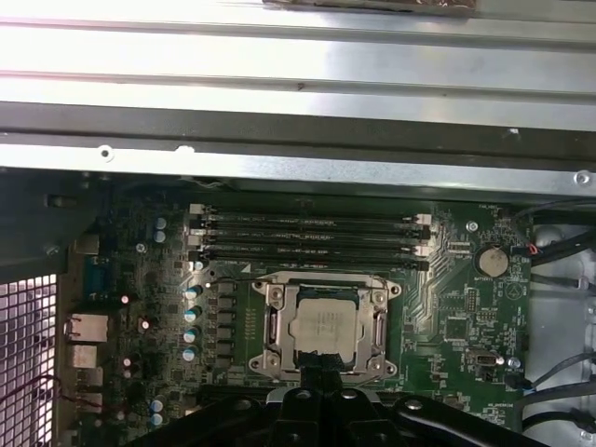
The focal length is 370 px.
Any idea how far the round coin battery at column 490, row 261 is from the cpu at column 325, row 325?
The segment joining the round coin battery at column 490, row 261 and the cpu at column 325, row 325 has a length of 12.3 cm.
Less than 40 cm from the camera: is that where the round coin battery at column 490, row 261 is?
yes
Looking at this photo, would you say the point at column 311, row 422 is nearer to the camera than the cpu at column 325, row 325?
yes
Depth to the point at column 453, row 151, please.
The camera is separated from the point at column 453, row 151 by 10.7 cm.
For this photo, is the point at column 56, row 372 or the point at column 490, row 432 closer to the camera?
Between the point at column 56, row 372 and the point at column 490, row 432, the one more in the foreground is the point at column 490, row 432.
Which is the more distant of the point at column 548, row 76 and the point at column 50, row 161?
Comparing the point at column 50, row 161 and the point at column 548, row 76, the more distant object is the point at column 548, row 76.
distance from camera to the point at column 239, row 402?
From where the picture was taken, the point at column 239, row 402 is about 10.6 cm away.
